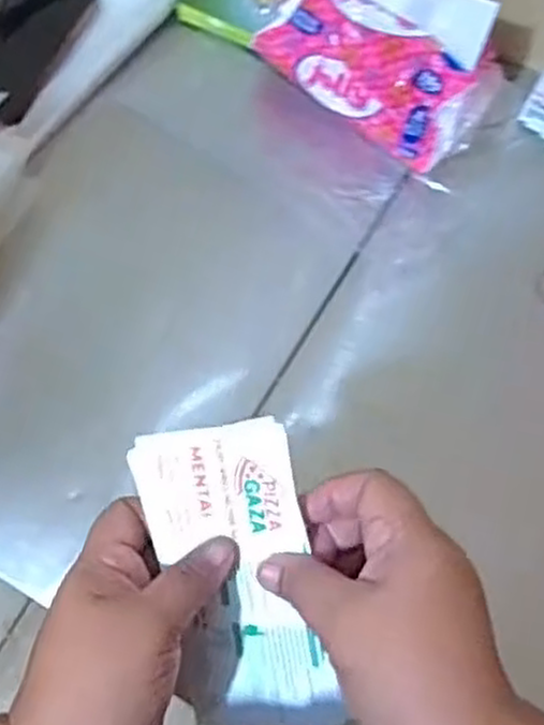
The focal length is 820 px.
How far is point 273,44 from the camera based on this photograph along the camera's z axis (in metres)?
0.656

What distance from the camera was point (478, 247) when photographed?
646 mm

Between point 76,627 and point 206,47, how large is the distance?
1.789ft

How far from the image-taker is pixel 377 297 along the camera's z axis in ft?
2.053

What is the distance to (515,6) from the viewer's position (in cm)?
68.5

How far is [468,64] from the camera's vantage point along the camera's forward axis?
2.018 ft

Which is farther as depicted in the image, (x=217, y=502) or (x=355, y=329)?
(x=355, y=329)

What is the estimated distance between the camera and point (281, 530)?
365mm

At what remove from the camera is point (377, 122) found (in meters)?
0.652

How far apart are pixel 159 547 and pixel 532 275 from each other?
392 millimetres

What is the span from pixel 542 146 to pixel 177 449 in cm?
47.3

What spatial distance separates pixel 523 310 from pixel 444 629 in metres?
0.367

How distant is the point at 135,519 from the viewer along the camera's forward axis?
0.378m

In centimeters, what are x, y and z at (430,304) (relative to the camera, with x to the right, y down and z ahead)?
(12.2, -4.5, 63.1)

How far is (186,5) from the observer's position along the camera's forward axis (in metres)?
0.725

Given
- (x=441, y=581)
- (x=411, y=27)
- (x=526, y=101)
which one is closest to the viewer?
(x=441, y=581)

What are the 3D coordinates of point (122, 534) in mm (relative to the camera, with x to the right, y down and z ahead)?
(-67, 77, 371)

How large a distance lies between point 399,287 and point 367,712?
376mm

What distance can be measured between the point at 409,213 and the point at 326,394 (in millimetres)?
169

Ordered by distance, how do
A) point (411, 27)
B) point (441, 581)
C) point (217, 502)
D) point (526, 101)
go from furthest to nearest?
point (526, 101)
point (411, 27)
point (217, 502)
point (441, 581)

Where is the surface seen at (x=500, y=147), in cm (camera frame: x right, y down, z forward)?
(19.1, -18.0, 68.0)

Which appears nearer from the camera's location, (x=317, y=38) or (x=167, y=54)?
(x=317, y=38)

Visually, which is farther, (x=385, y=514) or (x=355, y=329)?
(x=355, y=329)
